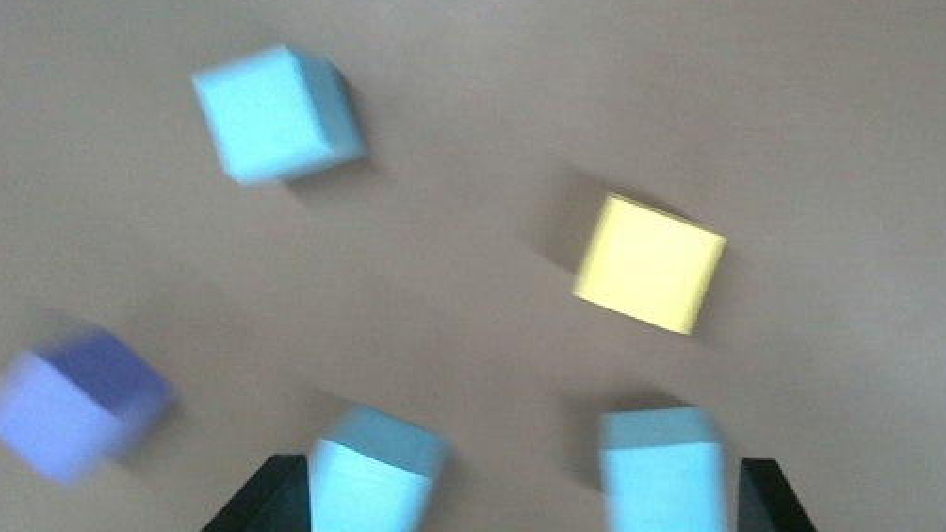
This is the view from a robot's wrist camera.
### Consider the light blue cube @ (276, 106). Is the yellow cube @ (649, 263) to its right or its left in the image?
A. left
B. right
B

### Would the gripper fingertips undershoot the light blue cube @ (276, 106) given a forward move of 5 in?
A. Yes
B. No
A

### If the purple cube @ (70, 404) stays put, which way does the light blue cube @ (276, 106) go to reach it, right or left?
A. right
B. left
B

### Which way, up or down in the image, would the purple cube @ (70, 404) have to slide to end up at the yellow cube @ (649, 263)?
A. down
B. up
B

### Take the light blue cube @ (276, 106) as the reference point: in the frame, is the yellow cube @ (649, 263) up or down from it?
A. up
B. down
B

